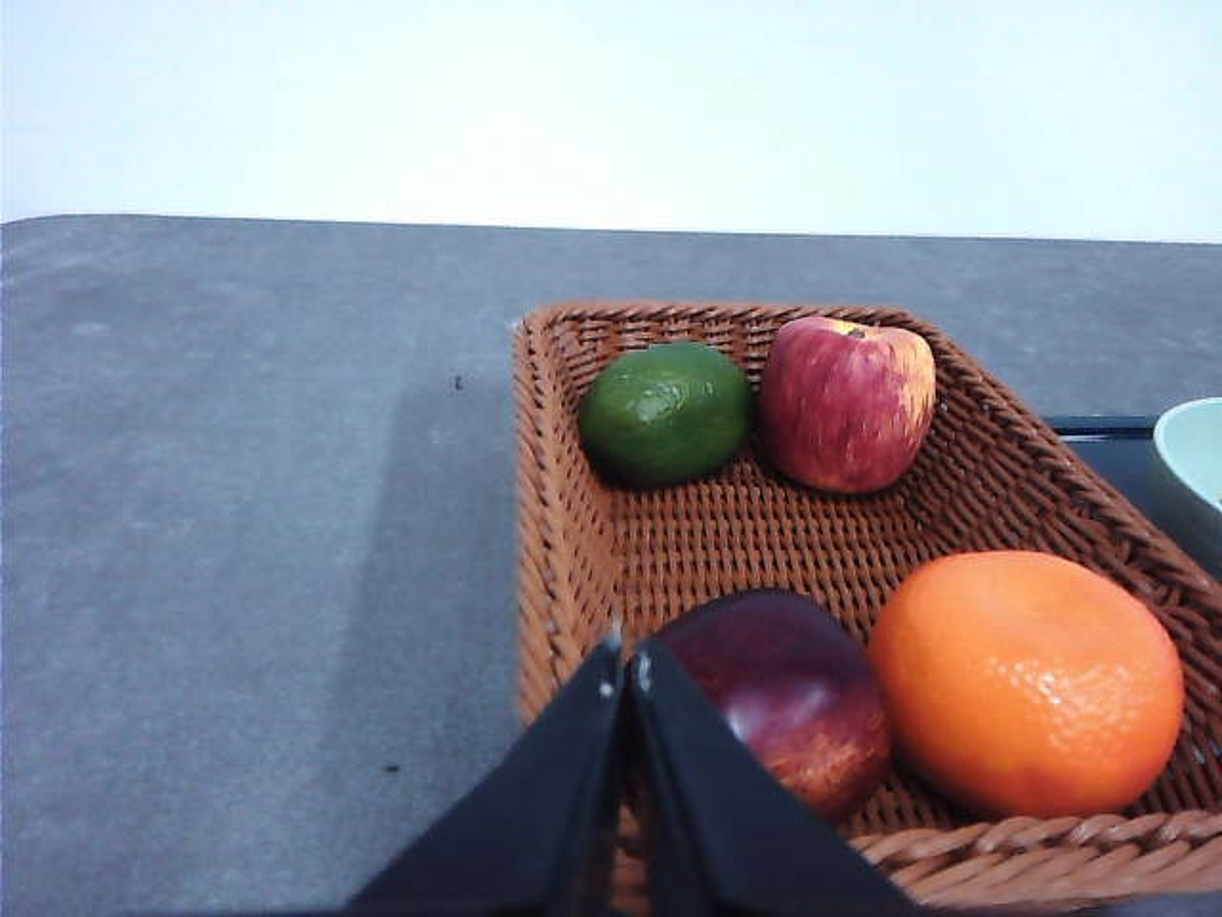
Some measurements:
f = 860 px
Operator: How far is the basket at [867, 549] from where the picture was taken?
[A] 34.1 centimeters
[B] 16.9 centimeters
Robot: [A]
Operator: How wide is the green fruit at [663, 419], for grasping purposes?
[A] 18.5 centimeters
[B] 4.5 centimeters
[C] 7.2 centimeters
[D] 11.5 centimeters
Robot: [C]
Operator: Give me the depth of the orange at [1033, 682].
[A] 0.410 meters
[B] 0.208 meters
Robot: [B]
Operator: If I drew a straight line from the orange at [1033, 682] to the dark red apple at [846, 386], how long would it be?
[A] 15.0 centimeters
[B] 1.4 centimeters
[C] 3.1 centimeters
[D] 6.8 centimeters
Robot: [A]
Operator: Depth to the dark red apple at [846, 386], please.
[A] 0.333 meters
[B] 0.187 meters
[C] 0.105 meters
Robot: [A]
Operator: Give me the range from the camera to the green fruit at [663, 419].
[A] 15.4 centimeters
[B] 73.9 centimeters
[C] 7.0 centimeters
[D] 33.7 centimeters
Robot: [D]
